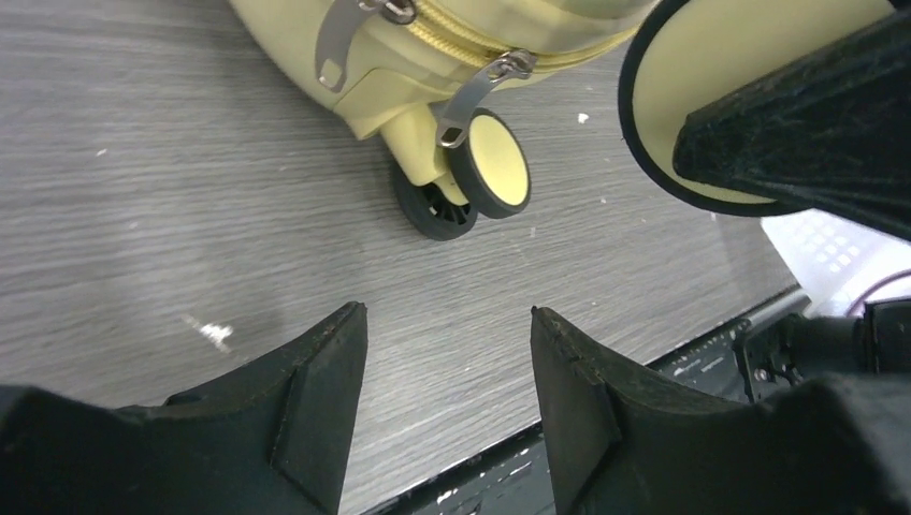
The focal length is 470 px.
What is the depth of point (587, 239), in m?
0.328
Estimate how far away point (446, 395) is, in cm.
25.1
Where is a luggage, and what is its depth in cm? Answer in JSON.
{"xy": [384, 58], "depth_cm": 15.4}
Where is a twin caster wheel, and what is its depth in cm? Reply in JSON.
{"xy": [488, 165], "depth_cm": 21.3}
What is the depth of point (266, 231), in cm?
20.9
